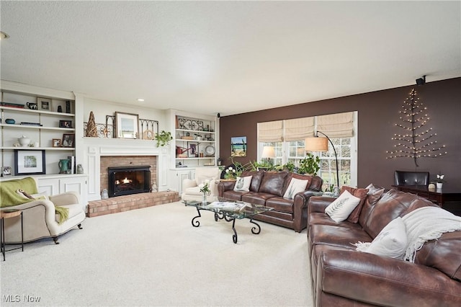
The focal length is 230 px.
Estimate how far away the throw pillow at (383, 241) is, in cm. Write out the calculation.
Edges: (353, 244), (407, 244)
Actual span ~ 36.5 cm
Span in the image = 407 - 353 = 54 px
Depth = focal length * actual span / span in the image = 230 * 36.5 / 54 = 155.5 cm
